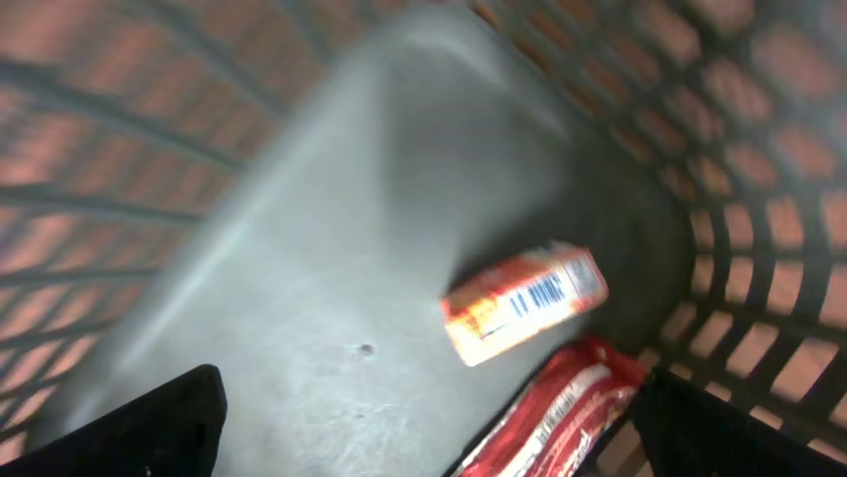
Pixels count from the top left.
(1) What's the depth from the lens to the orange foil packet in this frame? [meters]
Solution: 0.198 metres
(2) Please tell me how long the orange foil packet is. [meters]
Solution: 0.077 metres
